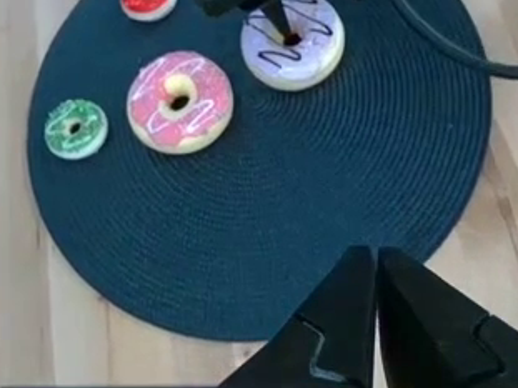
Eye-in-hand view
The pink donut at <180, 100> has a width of 8.2 centimetres.
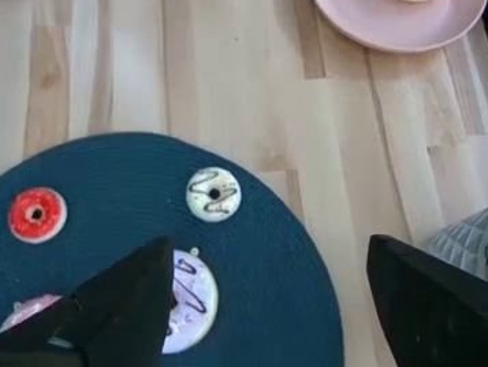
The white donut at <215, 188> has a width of 4.9 centimetres.
